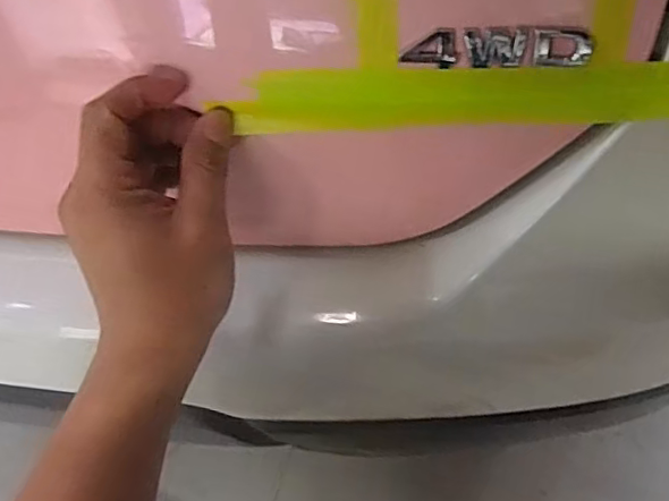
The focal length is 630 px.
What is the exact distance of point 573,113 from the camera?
0.295m

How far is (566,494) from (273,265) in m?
0.697

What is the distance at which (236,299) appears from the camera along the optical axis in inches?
15.05

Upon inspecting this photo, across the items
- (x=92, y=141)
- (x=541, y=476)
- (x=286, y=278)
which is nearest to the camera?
(x=92, y=141)

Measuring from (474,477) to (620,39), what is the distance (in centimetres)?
75.6

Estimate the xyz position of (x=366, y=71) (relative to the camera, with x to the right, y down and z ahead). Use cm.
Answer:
(1.5, -8.3, 29.0)

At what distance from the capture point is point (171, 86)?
0.984 feet

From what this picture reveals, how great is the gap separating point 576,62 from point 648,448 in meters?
0.805

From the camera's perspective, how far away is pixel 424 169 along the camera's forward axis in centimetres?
35.1

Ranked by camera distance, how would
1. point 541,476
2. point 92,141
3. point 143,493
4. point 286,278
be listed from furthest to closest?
1. point 541,476
2. point 286,278
3. point 143,493
4. point 92,141

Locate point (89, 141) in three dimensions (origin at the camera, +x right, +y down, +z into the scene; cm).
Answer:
(-10.5, -4.7, 27.6)

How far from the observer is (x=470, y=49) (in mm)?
283

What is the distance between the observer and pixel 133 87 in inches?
11.19

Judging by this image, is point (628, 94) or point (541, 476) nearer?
point (628, 94)

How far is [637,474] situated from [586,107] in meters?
0.777

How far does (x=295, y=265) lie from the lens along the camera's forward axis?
0.385 metres

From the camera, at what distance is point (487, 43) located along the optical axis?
0.280 metres

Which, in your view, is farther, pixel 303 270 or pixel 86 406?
pixel 303 270

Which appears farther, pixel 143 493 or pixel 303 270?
pixel 303 270

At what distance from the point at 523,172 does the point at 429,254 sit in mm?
76

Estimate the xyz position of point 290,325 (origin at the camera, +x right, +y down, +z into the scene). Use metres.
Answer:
(-0.026, 0.046, 0.395)

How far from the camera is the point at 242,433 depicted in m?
0.495

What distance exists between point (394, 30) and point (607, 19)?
9.7 centimetres
